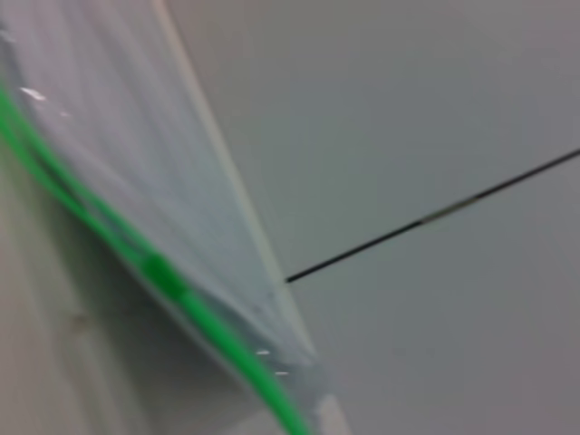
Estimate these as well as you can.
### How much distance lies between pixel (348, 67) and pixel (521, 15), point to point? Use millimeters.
Approx. 139mm

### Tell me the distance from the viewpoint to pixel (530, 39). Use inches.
Approx. 17in

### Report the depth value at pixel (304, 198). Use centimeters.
Approx. 46cm

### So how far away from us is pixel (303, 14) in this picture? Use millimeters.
Approx. 474mm

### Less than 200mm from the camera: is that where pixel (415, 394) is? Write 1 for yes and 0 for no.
0

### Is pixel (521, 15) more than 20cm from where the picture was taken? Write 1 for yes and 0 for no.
1

